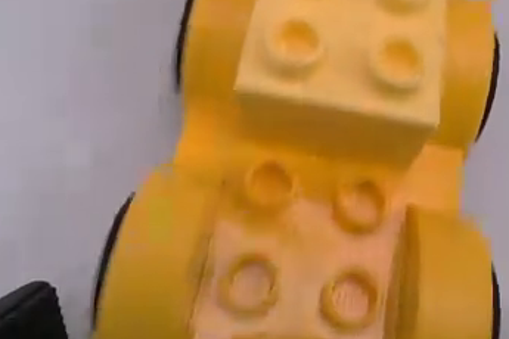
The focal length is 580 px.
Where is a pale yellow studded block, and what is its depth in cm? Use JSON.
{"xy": [341, 65], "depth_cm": 9.1}
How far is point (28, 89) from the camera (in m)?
0.12
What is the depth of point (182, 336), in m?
0.08
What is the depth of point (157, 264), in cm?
8.1
